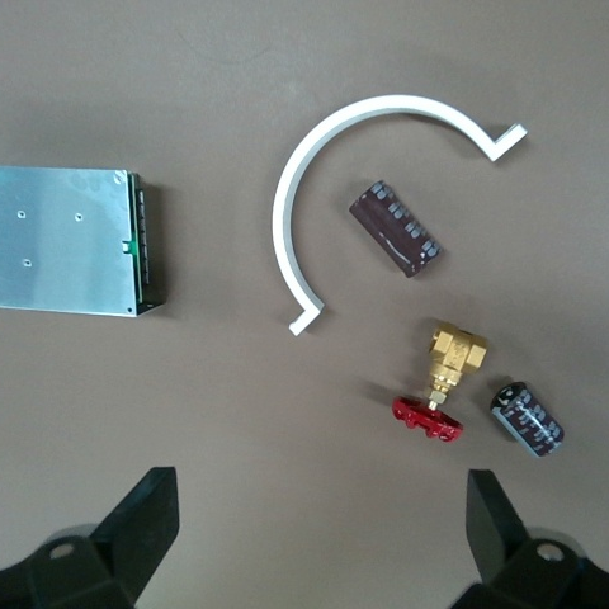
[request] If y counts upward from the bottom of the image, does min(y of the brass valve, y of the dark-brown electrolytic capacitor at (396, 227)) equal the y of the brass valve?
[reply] yes
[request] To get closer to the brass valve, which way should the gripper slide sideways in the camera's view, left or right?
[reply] right
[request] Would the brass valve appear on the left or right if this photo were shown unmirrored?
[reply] right
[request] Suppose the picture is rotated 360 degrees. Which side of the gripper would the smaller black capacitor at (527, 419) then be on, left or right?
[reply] right
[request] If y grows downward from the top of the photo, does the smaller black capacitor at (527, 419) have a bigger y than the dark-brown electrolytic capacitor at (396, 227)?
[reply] yes
